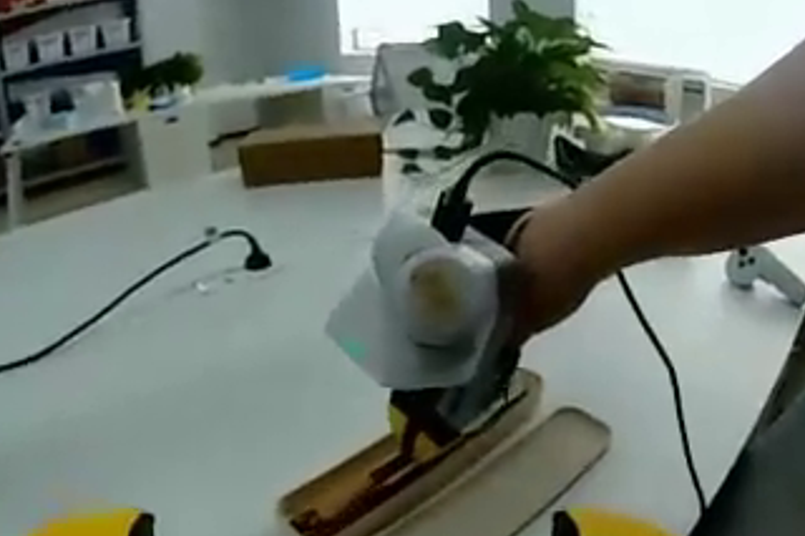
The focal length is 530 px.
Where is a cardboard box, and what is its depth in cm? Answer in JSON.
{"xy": [303, 152], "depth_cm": 108.0}
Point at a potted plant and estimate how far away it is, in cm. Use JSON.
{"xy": [527, 76], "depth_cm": 99.9}
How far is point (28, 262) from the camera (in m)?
0.809
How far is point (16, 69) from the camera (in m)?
4.284
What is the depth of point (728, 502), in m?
0.300
